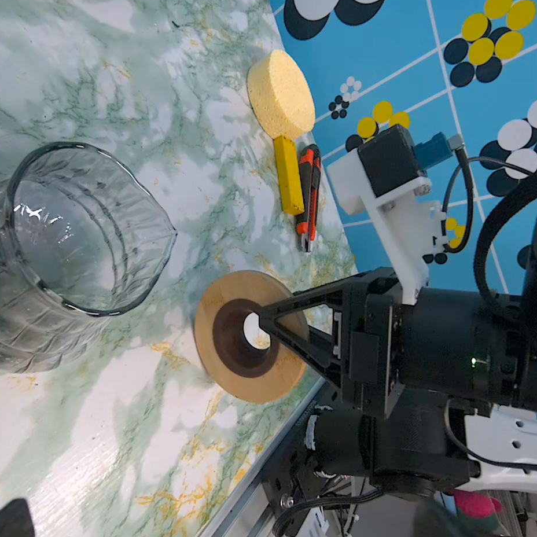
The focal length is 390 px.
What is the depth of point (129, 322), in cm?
29.1
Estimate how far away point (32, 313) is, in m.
0.174
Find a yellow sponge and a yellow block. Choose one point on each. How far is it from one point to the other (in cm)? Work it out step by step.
Yellow sponge: at (279, 92), depth ≈ 46.4 cm
Yellow block: at (283, 144), depth ≈ 49.0 cm
Gap in the image plane ≈ 5.0 cm
Depth gap = 49.0 - 46.4 = 2.6 cm
Straight-line distance = √(gap in the image plane² + depth gap²) = √(5.0² + 2.6²) = 5.6 cm
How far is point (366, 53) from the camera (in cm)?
56.9
